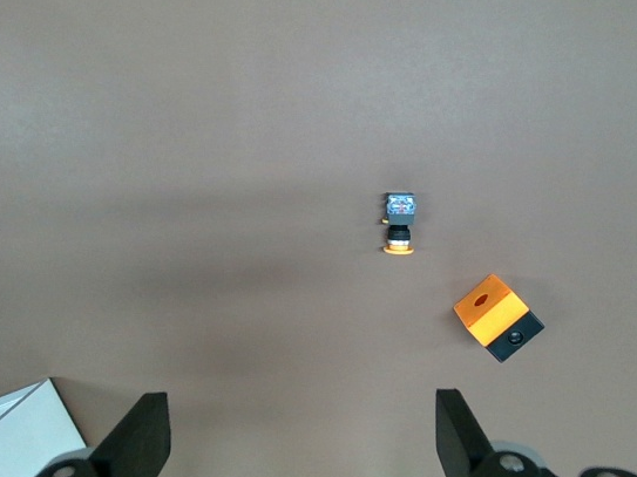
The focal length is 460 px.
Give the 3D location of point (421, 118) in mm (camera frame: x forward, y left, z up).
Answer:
(563, -129, 150)

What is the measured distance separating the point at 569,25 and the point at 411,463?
63.2 centimetres

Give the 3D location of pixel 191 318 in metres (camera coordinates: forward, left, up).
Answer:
(0.636, 0.175, -0.111)

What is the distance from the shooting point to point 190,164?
23.21 inches

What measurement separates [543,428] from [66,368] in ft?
2.289

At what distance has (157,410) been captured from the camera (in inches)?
5.86

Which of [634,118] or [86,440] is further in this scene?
[86,440]

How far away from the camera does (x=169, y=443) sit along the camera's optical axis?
0.547 feet

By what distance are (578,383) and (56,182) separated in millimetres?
769

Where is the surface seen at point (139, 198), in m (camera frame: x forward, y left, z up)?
(0.602, 0.236, 0.053)

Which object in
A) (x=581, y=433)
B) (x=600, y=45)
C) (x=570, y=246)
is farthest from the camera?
(x=581, y=433)

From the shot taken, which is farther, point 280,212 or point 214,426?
point 214,426

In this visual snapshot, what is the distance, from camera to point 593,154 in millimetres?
562

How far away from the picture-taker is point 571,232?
585 mm

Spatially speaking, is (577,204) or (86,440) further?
(86,440)

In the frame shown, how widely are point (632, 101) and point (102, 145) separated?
0.672 meters

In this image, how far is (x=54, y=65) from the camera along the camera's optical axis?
1.868 feet

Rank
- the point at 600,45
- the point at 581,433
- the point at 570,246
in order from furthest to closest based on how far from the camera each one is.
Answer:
1. the point at 581,433
2. the point at 570,246
3. the point at 600,45

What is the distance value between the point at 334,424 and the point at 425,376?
15.0 centimetres

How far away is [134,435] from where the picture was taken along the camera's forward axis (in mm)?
126

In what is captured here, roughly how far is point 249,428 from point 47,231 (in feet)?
1.294

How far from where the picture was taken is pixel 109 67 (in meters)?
0.567

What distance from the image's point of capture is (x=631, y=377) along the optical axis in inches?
24.68
